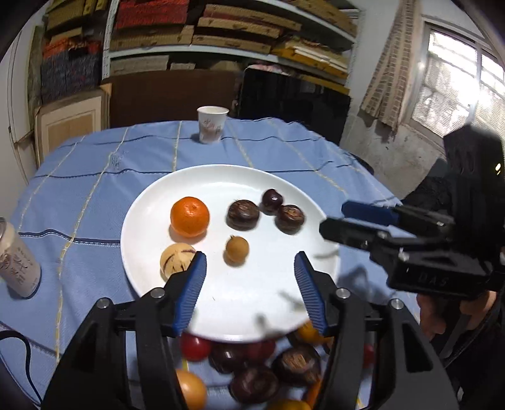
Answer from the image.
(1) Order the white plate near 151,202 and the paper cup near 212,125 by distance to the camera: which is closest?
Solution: The white plate is closest.
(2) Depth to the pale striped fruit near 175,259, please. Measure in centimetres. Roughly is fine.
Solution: About 16 centimetres from the camera.
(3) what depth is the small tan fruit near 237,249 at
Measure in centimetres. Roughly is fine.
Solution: It's roughly 19 centimetres from the lens.
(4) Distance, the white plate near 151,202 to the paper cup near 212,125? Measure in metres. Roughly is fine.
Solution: roughly 0.26 metres
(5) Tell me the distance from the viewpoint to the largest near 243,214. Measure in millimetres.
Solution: Approximately 241 millimetres.
